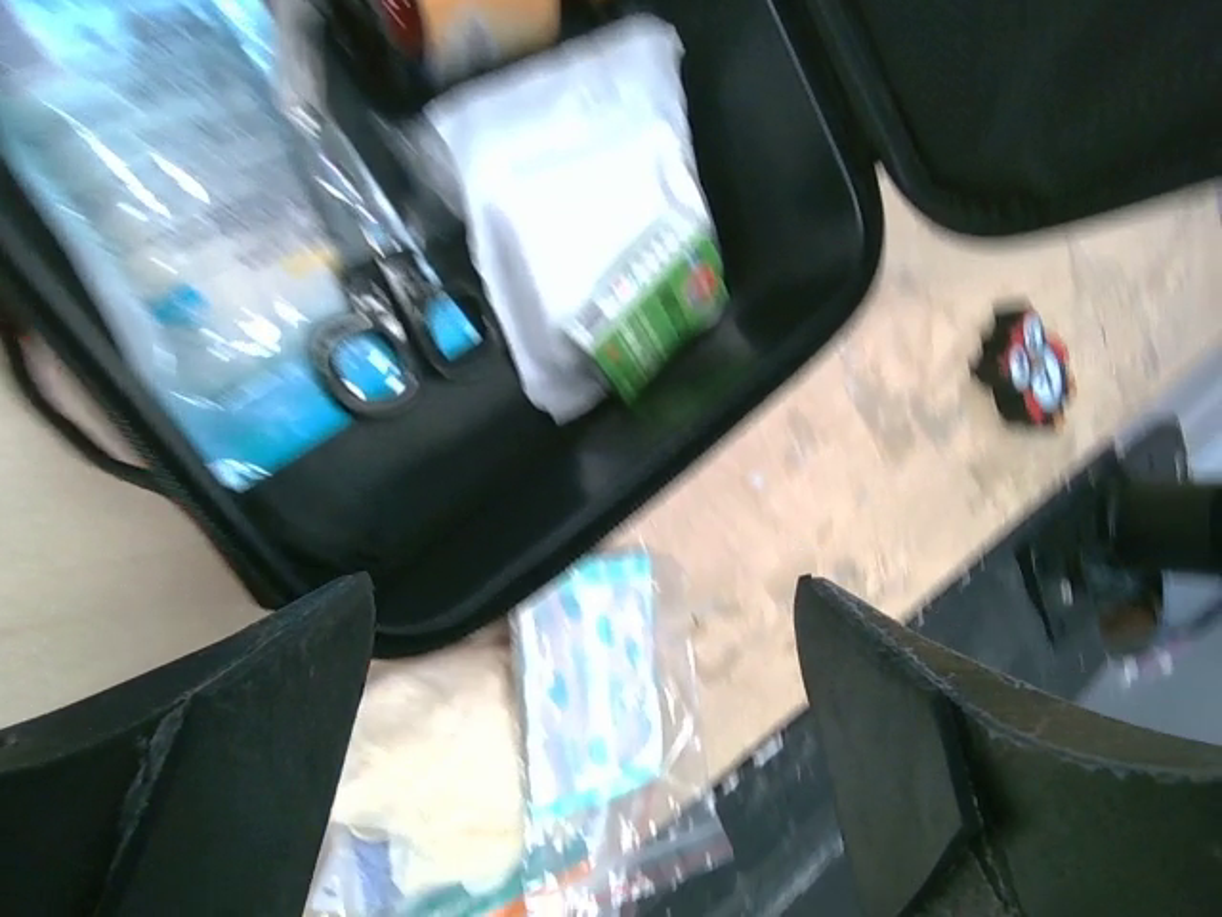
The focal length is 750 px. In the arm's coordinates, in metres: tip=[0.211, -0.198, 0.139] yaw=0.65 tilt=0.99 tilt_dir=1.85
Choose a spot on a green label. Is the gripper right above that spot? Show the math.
Green label: pixel (659, 297)
Spot straight below the gripper: (496, 568)
Gap right in the image ≈ 0.069 m
Gap up in the image ≈ 0.087 m
Image right, in the arm's axes = (cos(yaw), sin(yaw)) = (cos(0.65), sin(0.65)) = (0.796, 0.605)
Image up, in the arm's axes = (-sin(yaw), cos(yaw)) = (-0.605, 0.796)
Move = gap right × image right + gap up × image up = 0.069 × (0.796, 0.605) + 0.087 × (-0.605, 0.796) = (0.002, 0.111) m
Goal = tip + move = (0.211, -0.198) + (0.002, 0.111) = (0.213, -0.087) m
Distance to move = √(0.002² + 0.111²) = 0.111 m
Lined up (within 0.02 m)? 0.111 ≥ 0.02, so no
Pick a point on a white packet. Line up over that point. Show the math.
White packet: pixel (558, 153)
Spot straight below the gripper: (496, 568)
Gap right in the image ≈ 0.029 m
Gap up in the image ≈ 0.127 m
Image right, in the arm's axes = (cos(yaw), sin(yaw)) = (cos(0.65), sin(0.65)) = (0.796, 0.605)
Image up, in the arm's axes = (-sin(yaw), cos(yaw)) = (-0.605, 0.796)
Move = gap right × image right + gap up × image up = 0.029 × (0.796, 0.605) + 0.127 × (-0.605, 0.796) = (-0.054, 0.119) m
Goal = tip + move = (0.211, -0.198) + (-0.054, 0.119) = (0.157, -0.079) m
Distance to move = √((-0.054)² + 0.119²) = 0.131 m
Lined up already (within 0.02 m)? 0.131 ≥ 0.02, so no
